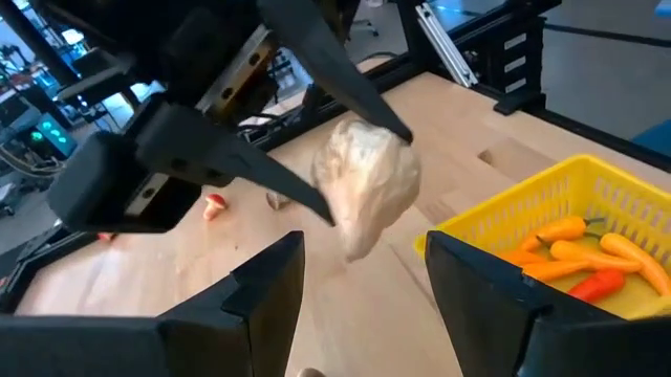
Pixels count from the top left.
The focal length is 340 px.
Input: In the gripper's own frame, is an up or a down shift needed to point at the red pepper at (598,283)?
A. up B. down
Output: B. down
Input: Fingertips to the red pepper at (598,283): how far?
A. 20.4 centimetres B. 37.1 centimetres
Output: A. 20.4 centimetres
